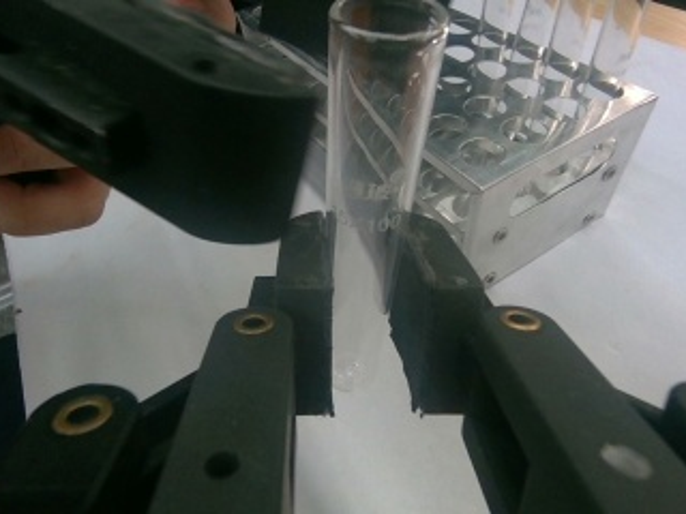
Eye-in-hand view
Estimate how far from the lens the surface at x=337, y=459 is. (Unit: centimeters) 19.0 cm
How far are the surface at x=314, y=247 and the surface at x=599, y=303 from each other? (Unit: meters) 0.191 m
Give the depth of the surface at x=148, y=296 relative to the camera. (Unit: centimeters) 25.6 cm
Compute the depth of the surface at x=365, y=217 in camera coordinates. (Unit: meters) 0.076 m
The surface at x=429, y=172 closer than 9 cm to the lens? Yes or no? no
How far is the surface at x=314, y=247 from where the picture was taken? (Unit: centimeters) 8.6 cm
